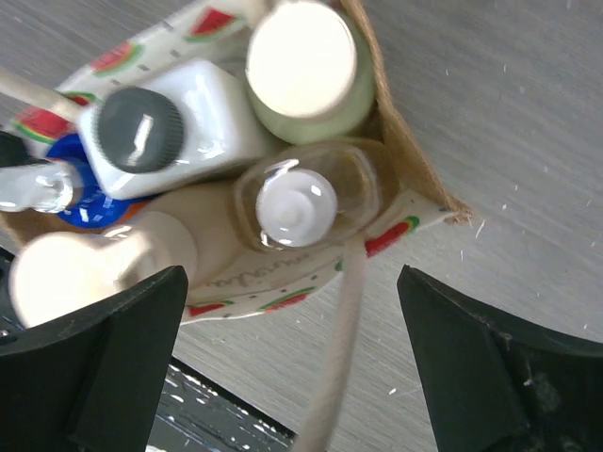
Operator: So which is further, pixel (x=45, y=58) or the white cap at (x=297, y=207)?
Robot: pixel (x=45, y=58)
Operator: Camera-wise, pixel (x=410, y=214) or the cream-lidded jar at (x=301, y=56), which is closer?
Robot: cream-lidded jar at (x=301, y=56)
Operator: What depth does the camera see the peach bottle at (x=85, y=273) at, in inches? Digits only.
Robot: 5.2
